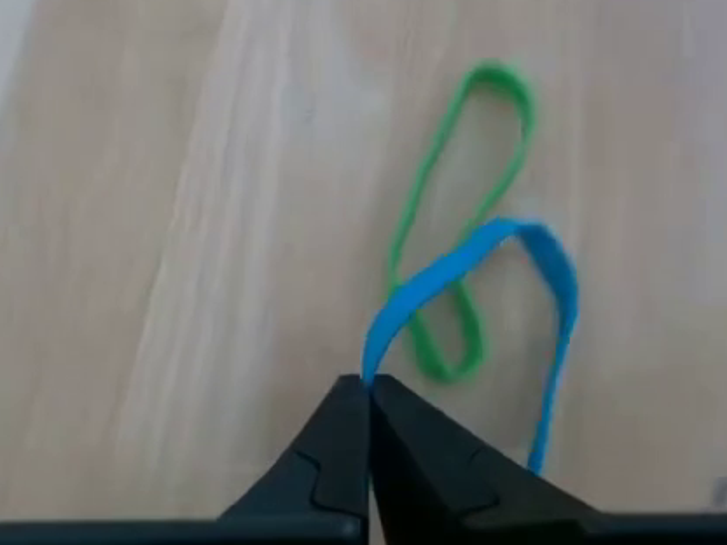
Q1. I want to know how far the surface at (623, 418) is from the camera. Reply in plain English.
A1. The depth of the surface at (623, 418) is 5in.

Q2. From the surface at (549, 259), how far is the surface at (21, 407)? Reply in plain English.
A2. Going straight from the surface at (549, 259) to the surface at (21, 407) covers 5in.

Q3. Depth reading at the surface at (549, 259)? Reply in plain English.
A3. Relative to the camera, the surface at (549, 259) sits at a depth of 5in.

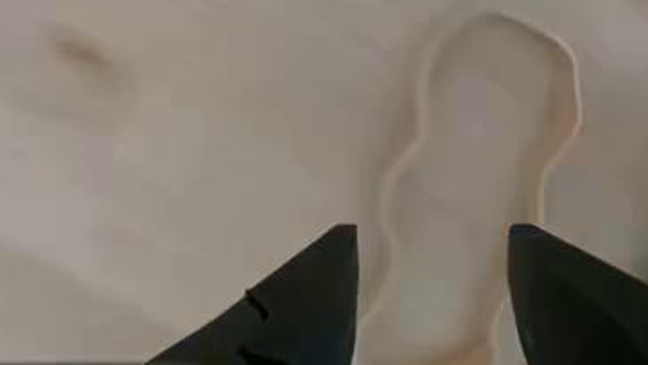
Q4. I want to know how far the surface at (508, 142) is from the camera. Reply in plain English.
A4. The depth of the surface at (508, 142) is 8in.

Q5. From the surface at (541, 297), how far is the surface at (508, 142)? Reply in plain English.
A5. Going straight from the surface at (541, 297) to the surface at (508, 142) covers 5in.

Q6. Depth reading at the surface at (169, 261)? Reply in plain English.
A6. Relative to the camera, the surface at (169, 261) sits at a depth of 9in.

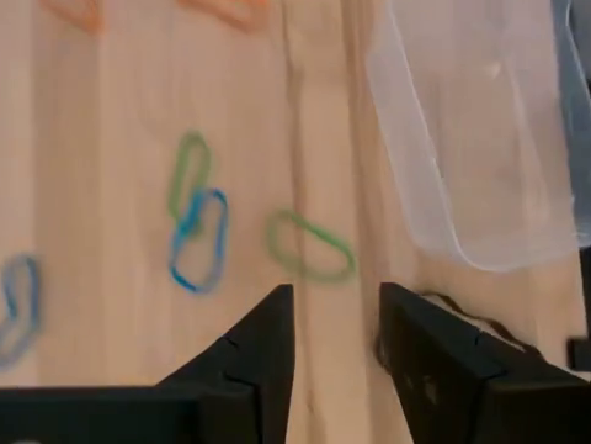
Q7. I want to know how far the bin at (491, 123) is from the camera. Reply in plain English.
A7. The depth of the bin at (491, 123) is 13in.

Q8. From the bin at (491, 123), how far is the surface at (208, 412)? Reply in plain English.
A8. Going straight from the bin at (491, 123) to the surface at (208, 412) covers 13in.

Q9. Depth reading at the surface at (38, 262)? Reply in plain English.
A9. Relative to the camera, the surface at (38, 262) sits at a depth of 11in.

